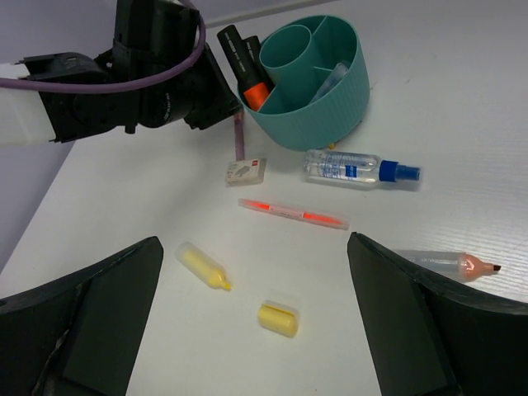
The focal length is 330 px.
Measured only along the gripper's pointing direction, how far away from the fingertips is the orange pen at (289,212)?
0.162 m forward.
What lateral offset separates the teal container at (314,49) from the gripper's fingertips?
I'd say 0.058 m right.
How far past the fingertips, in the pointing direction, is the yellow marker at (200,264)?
0.121 m or so.
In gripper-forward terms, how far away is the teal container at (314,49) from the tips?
I'd say 0.260 m.
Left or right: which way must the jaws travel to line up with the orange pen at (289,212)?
Looks like right.
